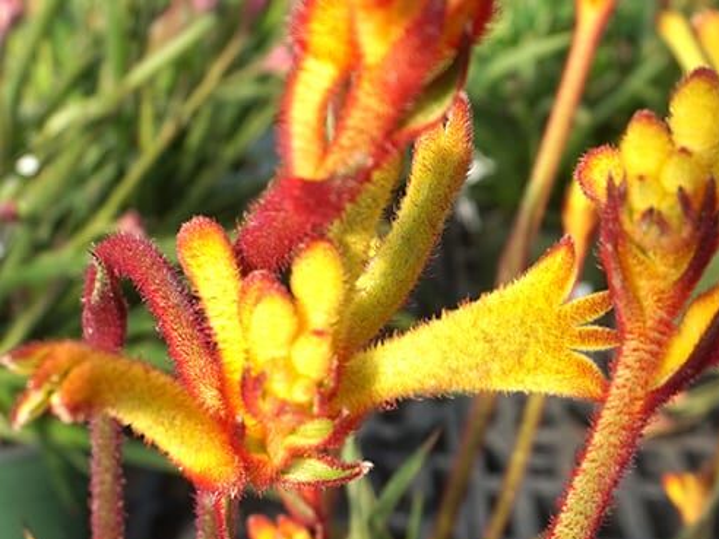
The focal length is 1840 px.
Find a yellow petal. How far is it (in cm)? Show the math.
Position in the image: (485, 345)
Opposite edges: (339, 389), (602, 307)
Span in the image = √((602 - 339)² + (389 - 307)²) = 275 px
Actual span ≈ 3.7 cm
Depth = focal length × actual span / span in the image = 1840 × 3.7 / 275 = 24.8 cm
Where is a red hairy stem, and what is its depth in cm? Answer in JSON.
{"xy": [108, 535], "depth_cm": 29.6}
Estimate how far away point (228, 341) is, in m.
0.247
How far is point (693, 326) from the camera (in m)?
0.248
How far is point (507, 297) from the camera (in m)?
0.249
